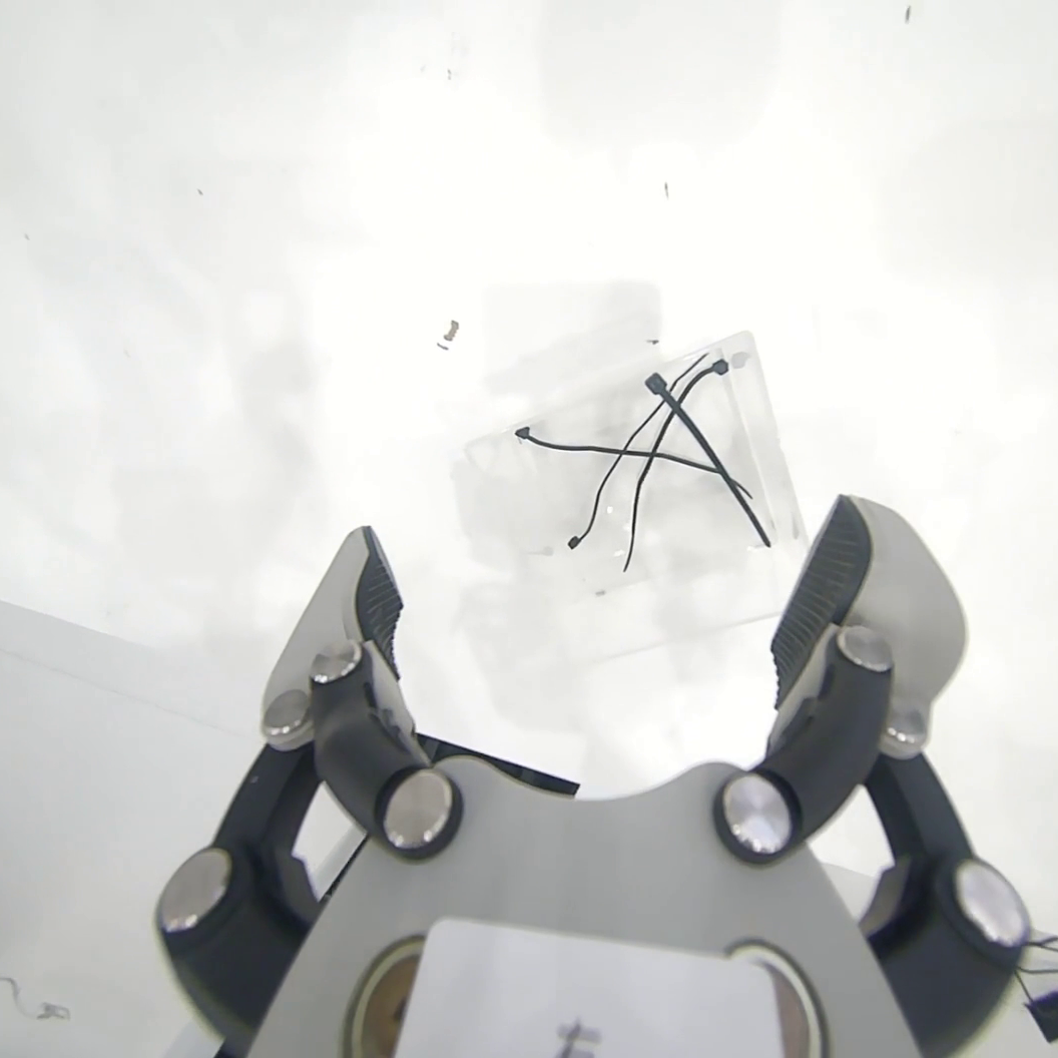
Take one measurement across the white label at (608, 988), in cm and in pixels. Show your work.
Physical size ≈ 3.4 cm
Edges: (414, 988), (773, 988)
Size in pixels = 773 - 414 = 359 px
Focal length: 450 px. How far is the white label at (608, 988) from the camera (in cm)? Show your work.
Depth = focal length · physical size / size in pixels = 450 · 3.4 / 359 = 4.3 cm
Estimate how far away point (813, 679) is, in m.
0.077
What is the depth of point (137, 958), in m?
1.472
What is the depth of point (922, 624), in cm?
8.1
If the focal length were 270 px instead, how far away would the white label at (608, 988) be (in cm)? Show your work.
Depth = focal length · physical size / size in pixels = 270 · 3.4 / 359 = 2.6 cm
